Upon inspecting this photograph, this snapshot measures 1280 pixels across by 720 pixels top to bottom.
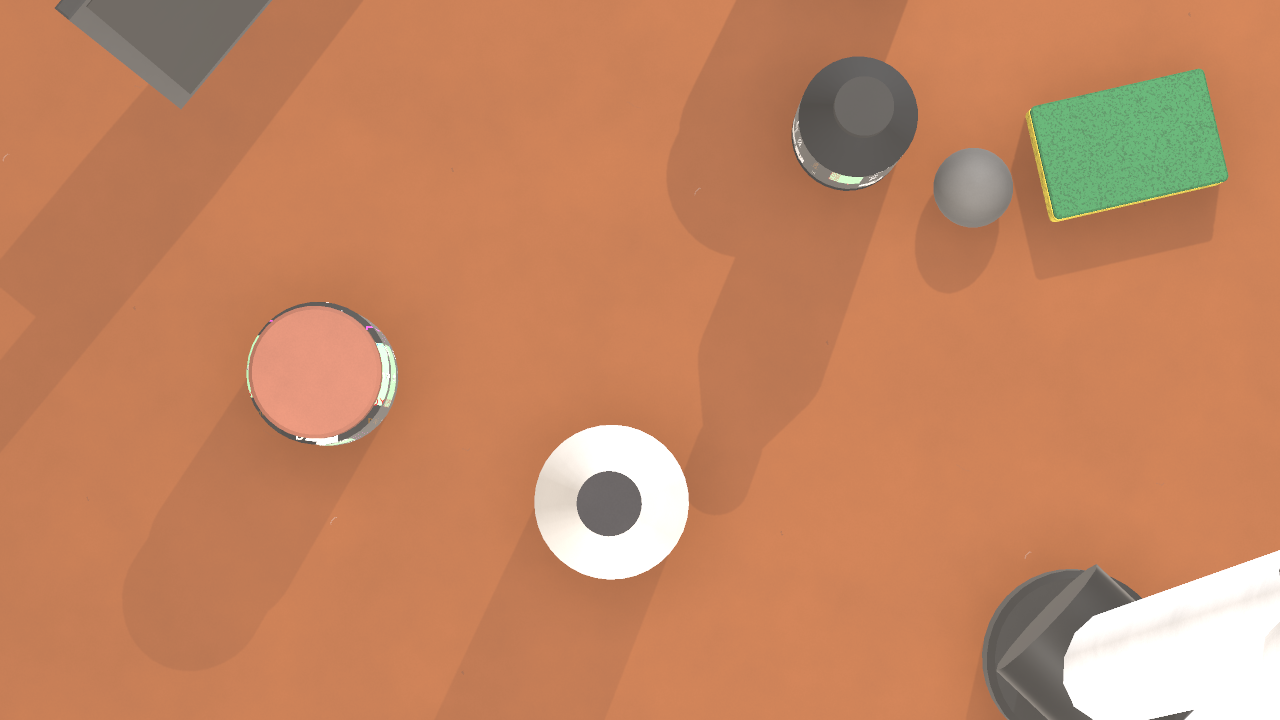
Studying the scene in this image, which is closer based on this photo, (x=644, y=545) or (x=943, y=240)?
(x=644, y=545)

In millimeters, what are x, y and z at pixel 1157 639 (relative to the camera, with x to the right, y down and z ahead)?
(229, 124, 1602)

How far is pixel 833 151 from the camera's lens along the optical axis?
1.851 meters

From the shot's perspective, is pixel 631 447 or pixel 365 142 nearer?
pixel 631 447

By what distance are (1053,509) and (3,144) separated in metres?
0.604

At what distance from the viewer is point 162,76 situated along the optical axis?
1.758 m

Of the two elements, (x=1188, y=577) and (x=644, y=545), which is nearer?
(x=644, y=545)

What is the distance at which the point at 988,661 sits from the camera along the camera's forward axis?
1.928 metres

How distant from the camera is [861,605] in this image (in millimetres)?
1961

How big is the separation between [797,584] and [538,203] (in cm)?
25.0

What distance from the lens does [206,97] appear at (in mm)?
1971

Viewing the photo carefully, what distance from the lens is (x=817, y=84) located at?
1.856 m

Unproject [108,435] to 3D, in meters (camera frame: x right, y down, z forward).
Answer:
(-0.289, 0.041, 1.965)

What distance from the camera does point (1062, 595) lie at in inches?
72.11

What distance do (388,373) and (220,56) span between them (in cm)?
18.7

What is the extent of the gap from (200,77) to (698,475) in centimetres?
35.0

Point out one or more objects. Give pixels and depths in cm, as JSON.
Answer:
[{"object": "ball", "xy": [973, 187], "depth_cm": 192.6}, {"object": "bottle", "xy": [611, 502], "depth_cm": 166.2}]

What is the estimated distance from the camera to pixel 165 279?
77.47 inches
